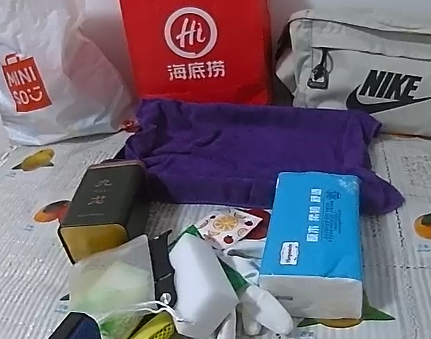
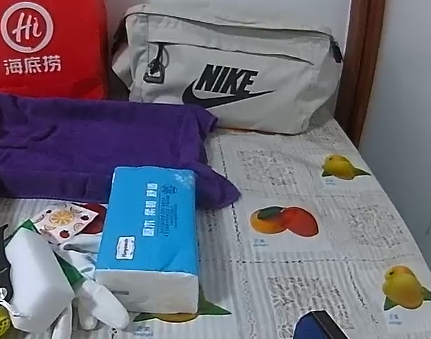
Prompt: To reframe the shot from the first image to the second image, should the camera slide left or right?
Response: right

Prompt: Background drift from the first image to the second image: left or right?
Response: left

